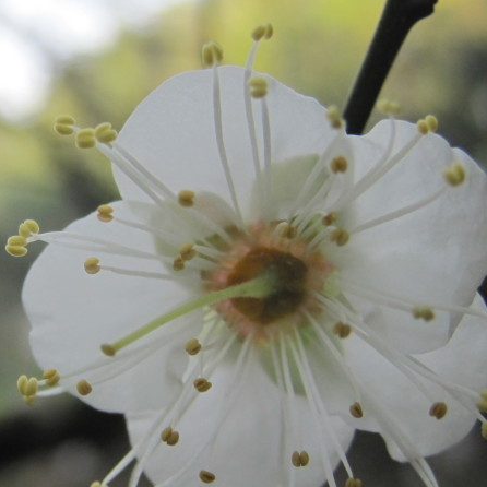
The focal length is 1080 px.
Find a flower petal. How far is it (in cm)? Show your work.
Position in the image: (238, 447)
Edge pixels: (144, 458), (353, 435)
Apparent size = √((353 − 144)² + (458 − 435)²) = 210 px
Real size ≈ 1.1 cm
Depth = focal length × real size / apparent size = 1080 × 1.1 / 210 = 5.7 cm
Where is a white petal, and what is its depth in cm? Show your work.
Position in the image: (420, 236)
Edge pixels: (414, 127), (418, 351)
Apparent size = √((418 − 414)² + (351 − 127)²) = 224 px
Real size ≈ 1.0 cm
Depth = focal length × real size / apparent size = 1080 × 1.0 / 224 = 4.8 cm
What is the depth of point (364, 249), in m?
0.054
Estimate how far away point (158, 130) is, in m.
0.051
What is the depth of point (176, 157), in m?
0.052
